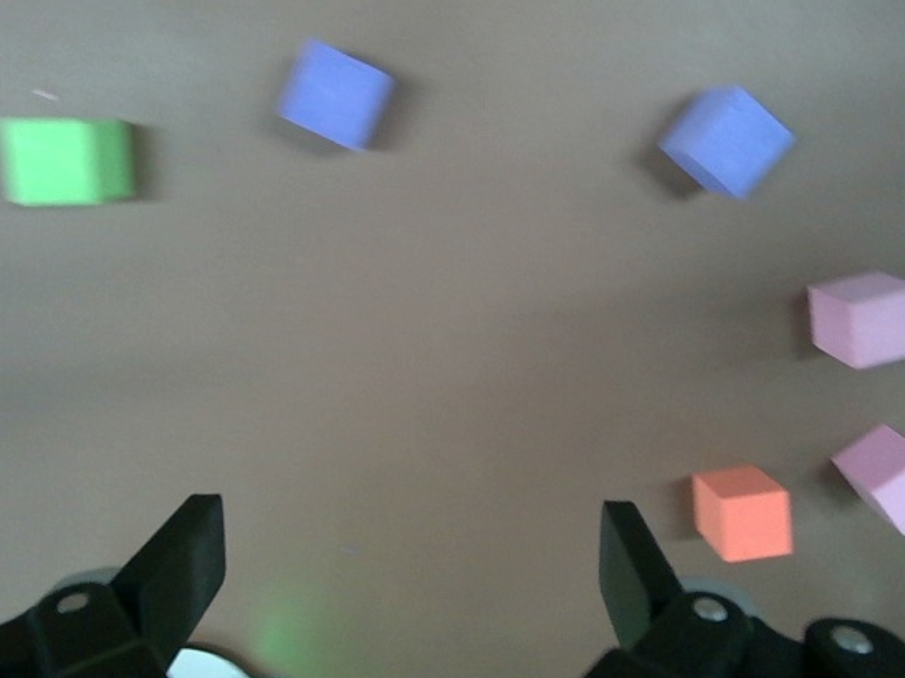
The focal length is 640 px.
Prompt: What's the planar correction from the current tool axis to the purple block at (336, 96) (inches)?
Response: Left by 2.9 in; up by 6.9 in.

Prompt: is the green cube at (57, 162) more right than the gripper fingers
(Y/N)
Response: N.

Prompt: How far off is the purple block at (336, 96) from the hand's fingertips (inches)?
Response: 14.4 in.

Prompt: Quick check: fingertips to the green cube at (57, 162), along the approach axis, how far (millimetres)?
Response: 322 mm.

